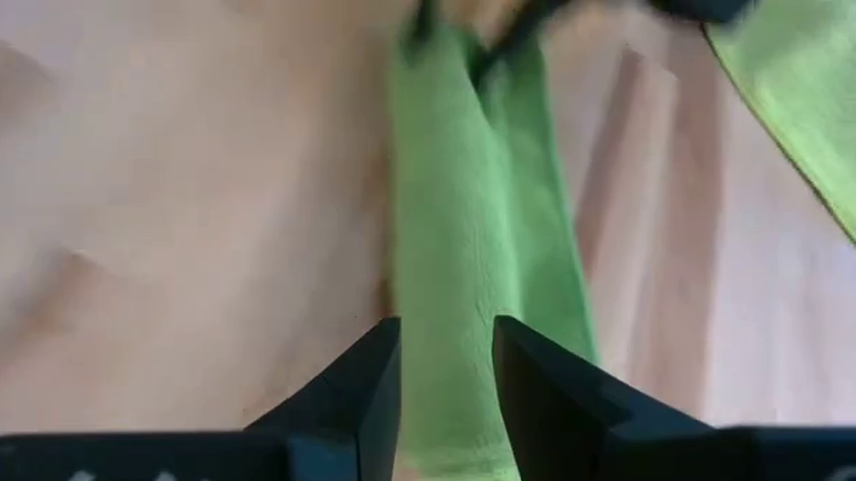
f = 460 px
**Question:** What depth does the camera see the lime-green microfiber towel at (x=484, y=253) at?
[A] 167 mm
[B] 83 mm
[C] 41 mm
[D] 338 mm
**Answer:** A

**Question:** Tell me the sideways offset of the lime-green microfiber towel at (x=484, y=253) relative to the end effector. Report lengths in mm.
**Answer:** Right by 17 mm.

